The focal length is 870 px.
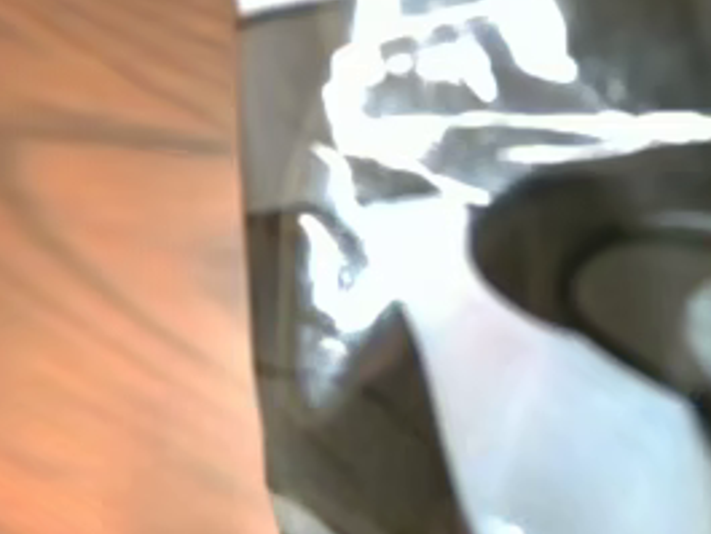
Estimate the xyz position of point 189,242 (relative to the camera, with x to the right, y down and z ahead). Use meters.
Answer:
(-0.052, -0.008, 0.284)

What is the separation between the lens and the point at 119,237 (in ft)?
0.967

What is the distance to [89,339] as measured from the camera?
0.312 metres

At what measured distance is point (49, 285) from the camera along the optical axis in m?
0.312

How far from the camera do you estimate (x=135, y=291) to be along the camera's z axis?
0.980 feet

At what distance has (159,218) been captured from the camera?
0.939 ft

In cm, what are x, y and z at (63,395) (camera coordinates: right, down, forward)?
(-10.3, 4.5, 32.5)

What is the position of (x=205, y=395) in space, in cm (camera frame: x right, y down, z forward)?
(-4.9, 4.2, 29.9)

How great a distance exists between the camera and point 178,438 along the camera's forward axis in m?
0.309

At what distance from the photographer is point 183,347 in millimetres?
297

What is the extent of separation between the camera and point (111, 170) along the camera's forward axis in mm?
288

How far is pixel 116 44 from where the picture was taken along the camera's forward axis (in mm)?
274
